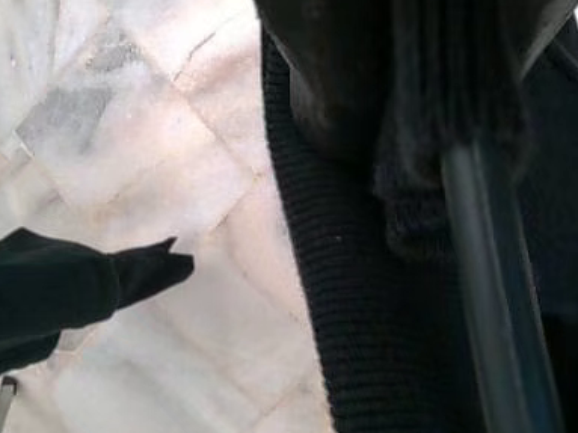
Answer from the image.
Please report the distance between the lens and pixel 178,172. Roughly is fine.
93 cm
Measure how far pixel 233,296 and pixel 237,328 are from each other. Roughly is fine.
5 cm
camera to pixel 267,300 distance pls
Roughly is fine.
90 cm
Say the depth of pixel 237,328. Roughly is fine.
92 cm
